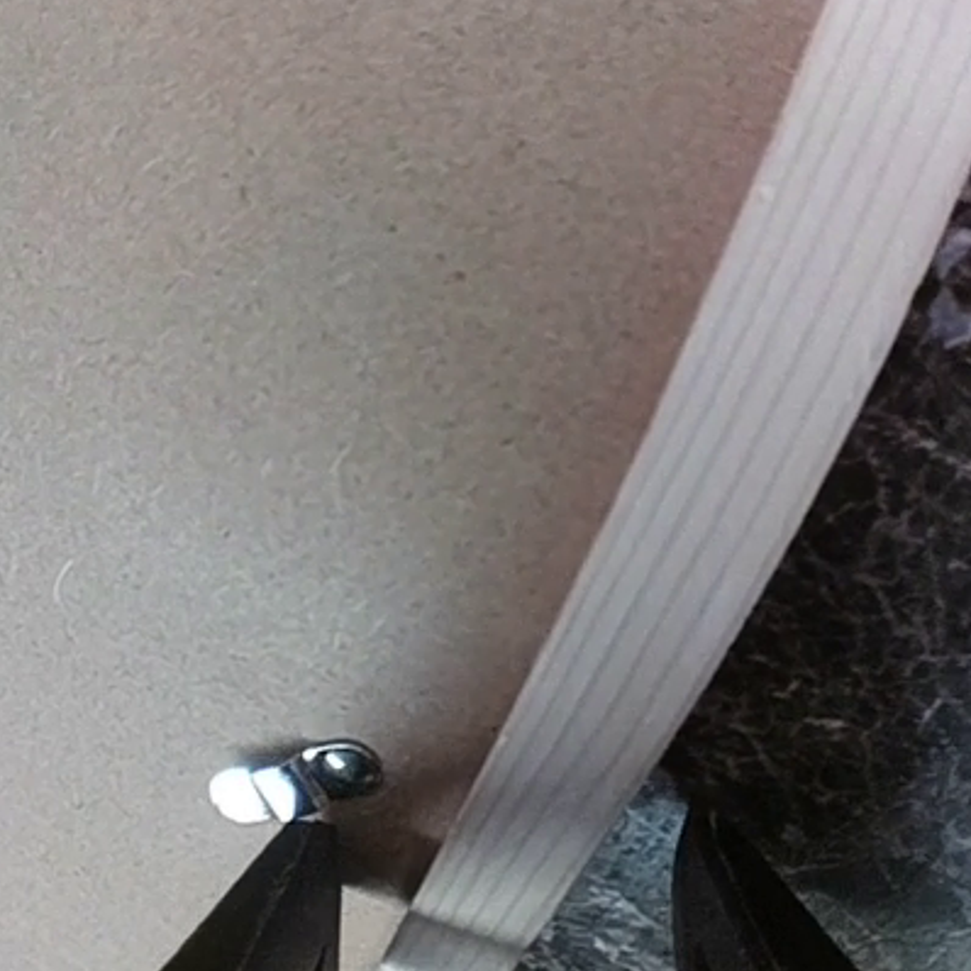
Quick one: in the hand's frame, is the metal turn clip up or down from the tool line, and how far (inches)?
0.1 up
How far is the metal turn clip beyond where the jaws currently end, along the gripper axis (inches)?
0.4
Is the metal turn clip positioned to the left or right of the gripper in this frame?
left
